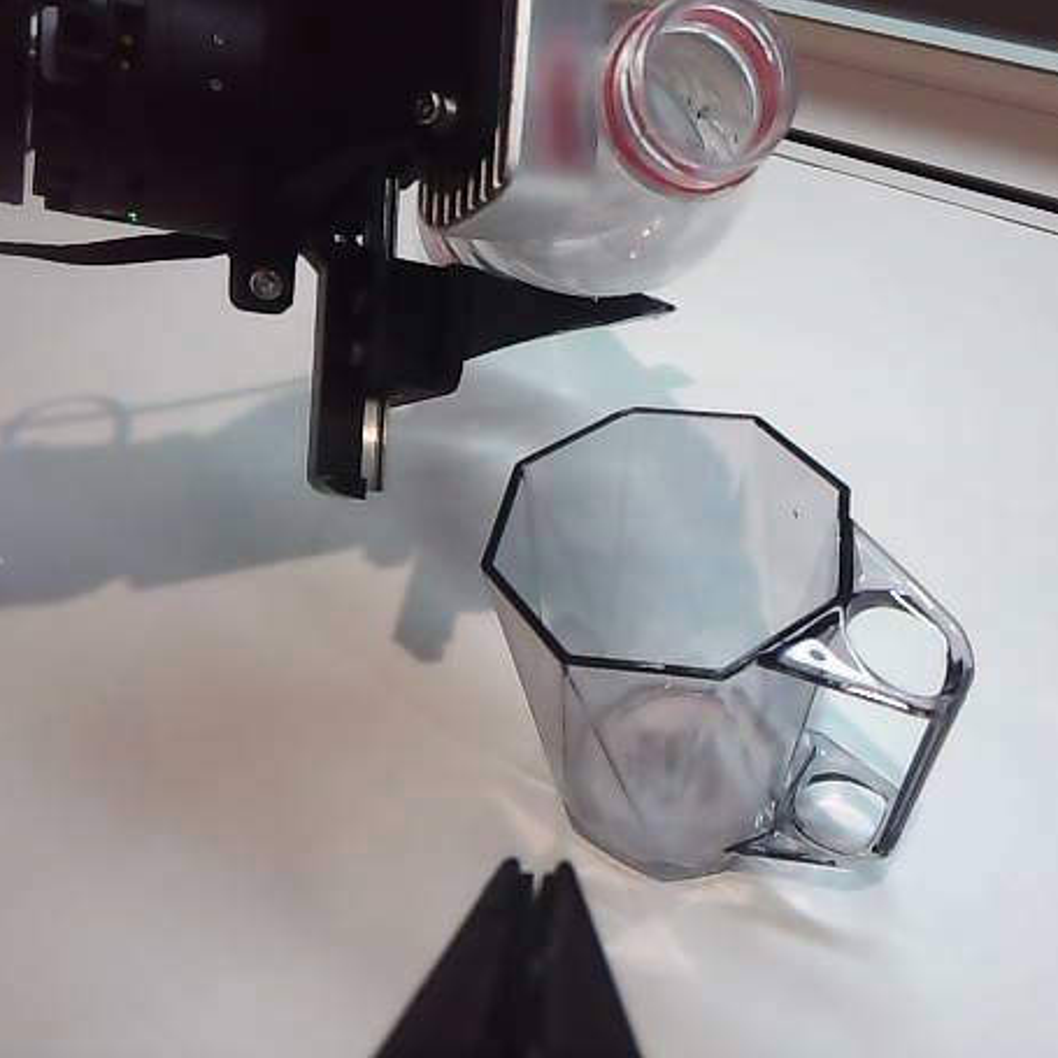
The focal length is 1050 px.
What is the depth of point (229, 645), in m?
0.334
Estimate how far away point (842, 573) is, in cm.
21.5
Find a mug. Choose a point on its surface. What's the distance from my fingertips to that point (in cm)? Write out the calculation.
Where the fingertips would meet: pixel (542, 908), depth ≈ 9.6 cm
Mug: pixel (675, 619), depth ≈ 29.3 cm
Ahead = object depth − fingertip depth = 29.3 − 9.6 = 19.7 cm
Right of the fingertips ≈ 1.8 cm
Down from the fingertips ≈ -0.3 cm
Straight-line distance = √(ahead² + right² + down²) = √(19.7² + 1.8² + (-0.3)²) = 19.8 cm
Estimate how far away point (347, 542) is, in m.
0.363
